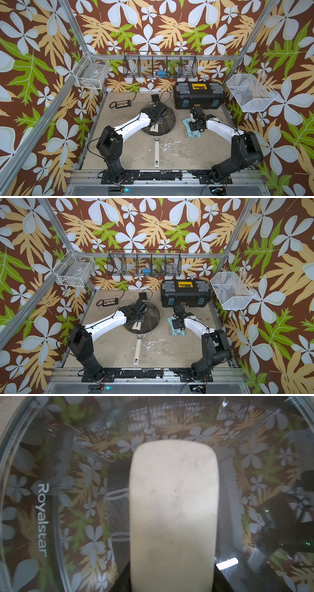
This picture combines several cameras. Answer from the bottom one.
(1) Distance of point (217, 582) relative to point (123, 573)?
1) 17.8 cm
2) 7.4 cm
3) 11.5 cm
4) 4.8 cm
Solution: 4) 4.8 cm
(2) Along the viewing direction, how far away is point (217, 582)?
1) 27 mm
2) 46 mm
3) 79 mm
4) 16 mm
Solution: 3) 79 mm
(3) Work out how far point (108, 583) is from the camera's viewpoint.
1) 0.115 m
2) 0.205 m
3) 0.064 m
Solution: 2) 0.205 m
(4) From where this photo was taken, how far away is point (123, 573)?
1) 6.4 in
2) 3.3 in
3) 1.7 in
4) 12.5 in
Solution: 2) 3.3 in
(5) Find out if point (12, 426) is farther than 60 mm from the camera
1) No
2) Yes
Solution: 2) Yes
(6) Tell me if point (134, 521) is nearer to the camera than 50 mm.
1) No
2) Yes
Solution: 1) No
